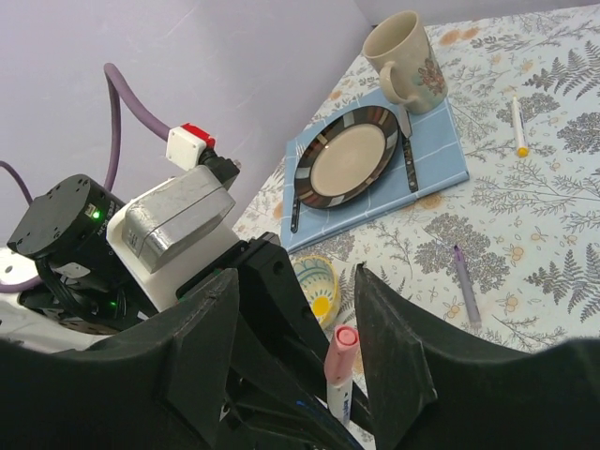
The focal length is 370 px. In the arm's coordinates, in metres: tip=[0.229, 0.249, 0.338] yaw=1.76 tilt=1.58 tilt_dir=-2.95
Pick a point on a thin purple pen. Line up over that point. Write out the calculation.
Thin purple pen: pixel (459, 258)
Where the gripper would land: (514, 424)
Error right in the picture ≈ 0.003 m
Error up in the picture ≈ 0.182 m
Picture right, in the arm's axes = (cos(yaw), sin(yaw)) = (cos(1.76), sin(1.76)) = (-0.188, 0.982)
Picture up, in the arm's axes = (-sin(yaw), cos(yaw)) = (-0.982, -0.188)
Move = error right × picture right + error up × picture up = 0.003 × (-0.188, 0.982) + 0.182 × (-0.982, -0.188) = (-0.179, -0.031) m
Goal = tip + move = (0.229, 0.249) + (-0.179, -0.031) = (0.050, 0.218) m
Length of the move = √((-0.179)² + (-0.031)²) = 0.182 m
Lined up before the move (within 0.02 m)? 0.182 ≥ 0.02, so no
